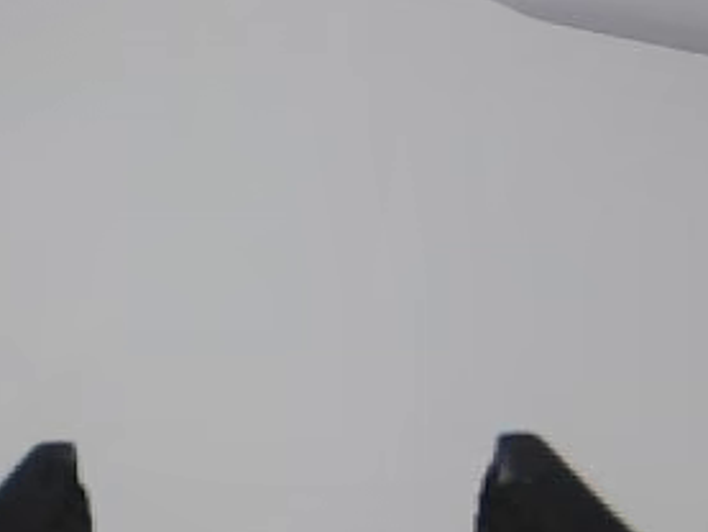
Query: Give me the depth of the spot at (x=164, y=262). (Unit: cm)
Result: about 53 cm
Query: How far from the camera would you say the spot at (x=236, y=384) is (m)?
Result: about 0.46 m
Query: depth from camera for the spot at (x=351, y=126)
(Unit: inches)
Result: about 26 in
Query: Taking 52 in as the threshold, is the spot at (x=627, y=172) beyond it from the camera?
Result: no
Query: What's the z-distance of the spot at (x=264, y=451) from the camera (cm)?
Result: about 43 cm
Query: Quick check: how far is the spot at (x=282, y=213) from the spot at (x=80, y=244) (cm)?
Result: about 10 cm
